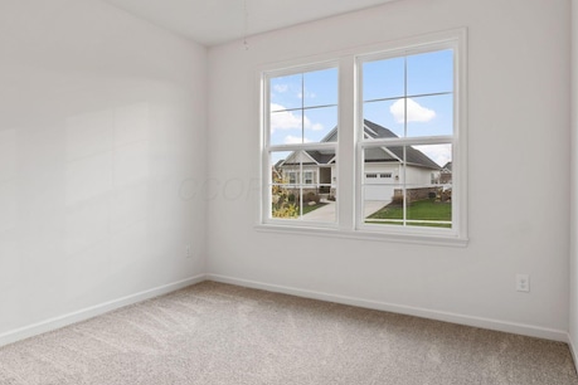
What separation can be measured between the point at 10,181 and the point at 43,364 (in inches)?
49.0

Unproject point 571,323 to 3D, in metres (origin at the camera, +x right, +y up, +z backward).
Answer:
(1.90, -0.89, -2.99)

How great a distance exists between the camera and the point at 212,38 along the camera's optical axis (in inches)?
171

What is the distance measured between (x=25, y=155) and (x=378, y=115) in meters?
2.90

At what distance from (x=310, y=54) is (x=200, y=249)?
2.36 m

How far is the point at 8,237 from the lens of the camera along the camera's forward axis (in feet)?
9.07

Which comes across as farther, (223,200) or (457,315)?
(223,200)

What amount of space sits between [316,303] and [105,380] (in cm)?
204

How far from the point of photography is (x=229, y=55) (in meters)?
4.49

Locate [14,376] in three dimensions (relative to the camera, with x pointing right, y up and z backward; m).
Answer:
(-1.59, -1.07, -2.30)

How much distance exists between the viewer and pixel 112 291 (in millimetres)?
3545

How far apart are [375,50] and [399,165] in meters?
1.03

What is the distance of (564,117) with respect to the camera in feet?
10.1

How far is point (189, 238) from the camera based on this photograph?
441cm

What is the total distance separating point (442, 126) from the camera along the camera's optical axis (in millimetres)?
3568

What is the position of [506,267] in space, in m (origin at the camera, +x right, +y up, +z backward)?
(1.62, -0.56, -3.28)

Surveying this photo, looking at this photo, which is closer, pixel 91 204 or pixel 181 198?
pixel 91 204

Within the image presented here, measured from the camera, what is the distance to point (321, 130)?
4.12 m

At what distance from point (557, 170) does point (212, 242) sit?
3.24 meters

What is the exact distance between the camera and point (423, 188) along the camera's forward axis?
367 centimetres
